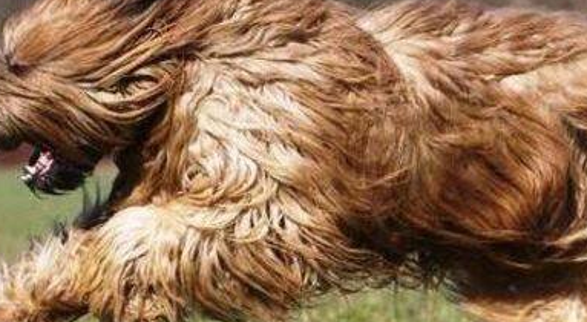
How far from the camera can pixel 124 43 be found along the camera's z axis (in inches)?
251

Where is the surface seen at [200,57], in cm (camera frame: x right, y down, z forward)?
(-28, -31, 635)

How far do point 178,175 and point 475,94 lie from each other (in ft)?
3.10

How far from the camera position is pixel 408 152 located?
6353 millimetres

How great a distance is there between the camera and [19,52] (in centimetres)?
644

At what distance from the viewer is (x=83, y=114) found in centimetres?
640

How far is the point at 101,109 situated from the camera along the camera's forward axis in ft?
20.9

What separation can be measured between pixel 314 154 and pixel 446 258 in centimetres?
78

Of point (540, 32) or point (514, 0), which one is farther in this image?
point (514, 0)

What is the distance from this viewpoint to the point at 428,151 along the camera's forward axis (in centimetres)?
639

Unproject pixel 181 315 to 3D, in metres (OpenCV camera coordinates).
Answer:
(-0.32, 0.45, 6.20)

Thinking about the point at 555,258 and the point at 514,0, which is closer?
the point at 555,258

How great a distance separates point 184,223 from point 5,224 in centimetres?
1769

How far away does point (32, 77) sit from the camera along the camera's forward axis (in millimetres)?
6407

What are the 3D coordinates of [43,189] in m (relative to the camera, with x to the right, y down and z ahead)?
(-0.76, 0.09, 6.55)

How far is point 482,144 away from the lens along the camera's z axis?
6454 mm

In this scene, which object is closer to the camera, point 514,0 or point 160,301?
point 160,301

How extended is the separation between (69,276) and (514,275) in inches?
60.9

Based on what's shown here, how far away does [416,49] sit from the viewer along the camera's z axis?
6490mm

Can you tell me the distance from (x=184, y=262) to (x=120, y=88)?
0.60 m

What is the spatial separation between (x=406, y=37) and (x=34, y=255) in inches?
51.5
